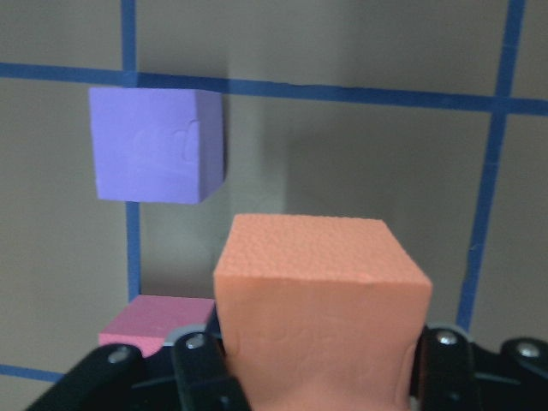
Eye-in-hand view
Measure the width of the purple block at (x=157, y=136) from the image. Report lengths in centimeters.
roughly 8 centimeters
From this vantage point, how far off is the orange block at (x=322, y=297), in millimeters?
That's 103 millimeters.
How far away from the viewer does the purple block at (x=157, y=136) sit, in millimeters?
The purple block at (x=157, y=136) sits about 215 millimeters away.
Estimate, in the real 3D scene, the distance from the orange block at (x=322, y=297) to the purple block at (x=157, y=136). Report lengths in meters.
They're about 0.15 meters apart.
